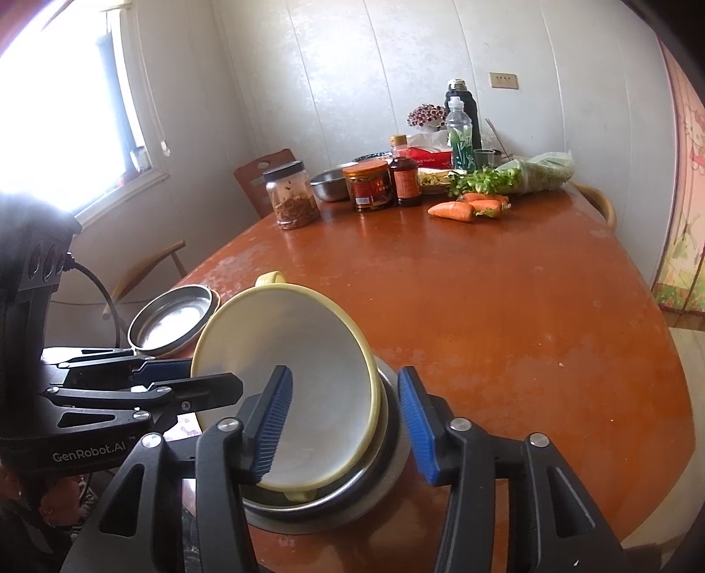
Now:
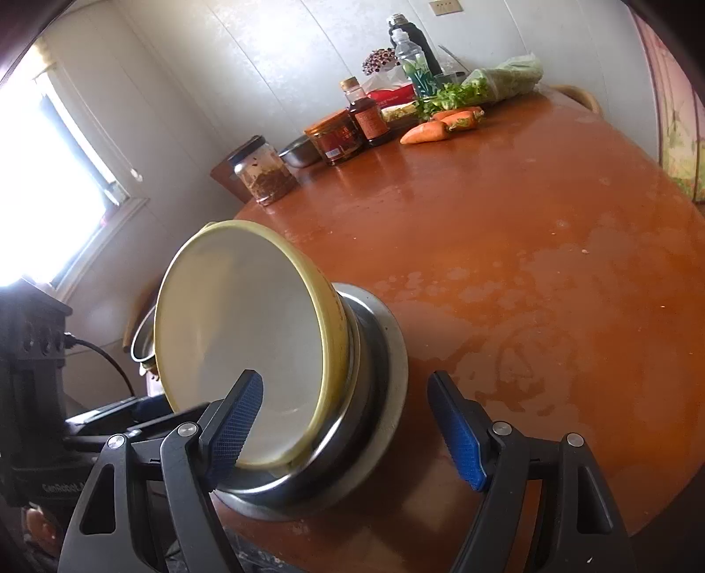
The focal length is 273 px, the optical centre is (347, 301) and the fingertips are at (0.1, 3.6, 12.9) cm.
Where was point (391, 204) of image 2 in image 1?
[408, 275]
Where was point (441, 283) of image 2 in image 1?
[439, 365]
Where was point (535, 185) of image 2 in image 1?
[536, 293]
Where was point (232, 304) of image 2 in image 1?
[274, 347]
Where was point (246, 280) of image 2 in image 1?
[295, 333]
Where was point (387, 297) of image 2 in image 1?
[391, 365]
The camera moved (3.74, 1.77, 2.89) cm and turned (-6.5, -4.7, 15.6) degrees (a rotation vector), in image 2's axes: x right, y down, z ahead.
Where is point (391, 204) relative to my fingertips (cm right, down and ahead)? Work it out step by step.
In image 1: (408, 275)
Lens distortion: small
With the camera's turn undone = (408, 275) rotated by (6.5, 4.7, -15.6) degrees = (419, 223)
Shift in x = 419 - 391 = 28 px
Pixels from centre = 419 - 347 = 72 px
Depth = (focal length × move right - pixels from centre × move ahead) / shift = (273 × 3.74 - 72 × 2.89) / 28 = (1021.02 - 208.08) / 28 = 812.94 / 28 = 29.0 cm
Right of the camera ≈ 4.9 cm
Down from the camera ≈ -10.9 cm
Offset = (right, down, depth) - fingertips = (4.9, -10.9, 29.0) - (0.1, 3.6, 12.9) = (4.8, -14.5, 16.1) cm
Between the fingers? no
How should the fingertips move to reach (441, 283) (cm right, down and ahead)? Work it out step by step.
In image 1: (439, 365)
Lens distortion: too large to triangulate
Depth ≈ 18.9 cm
Right of the camera ≈ 6.8 cm
Down from the camera ≈ -1.3 cm
Offset = (right, down, depth) - fingertips = (6.8, -1.3, 18.9) - (0.1, 3.6, 12.9) = (6.7, -4.9, 6.0) cm
Between the fingers? no
